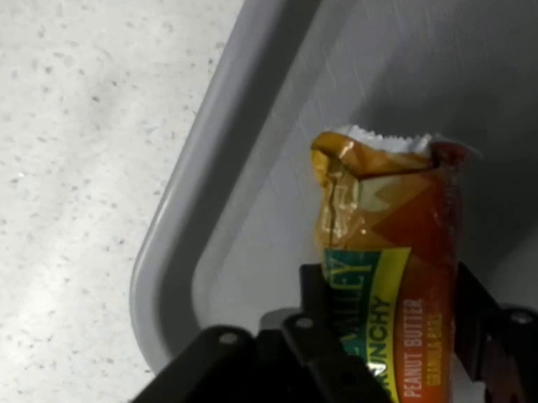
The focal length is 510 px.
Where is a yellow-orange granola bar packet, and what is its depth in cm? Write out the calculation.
Pixel: (390, 211)
Edges: (321, 266), (454, 275)
Apparent size = √((454 − 321)² + (275 − 266)²) = 133 px
True size ≈ 3.8 cm
Depth = focal length × true size ÷ apparent size = 510 × 3.8 ÷ 133 = 14.6 cm
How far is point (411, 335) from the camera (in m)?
0.146
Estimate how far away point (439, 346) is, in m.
0.147
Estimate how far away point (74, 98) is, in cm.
18.1
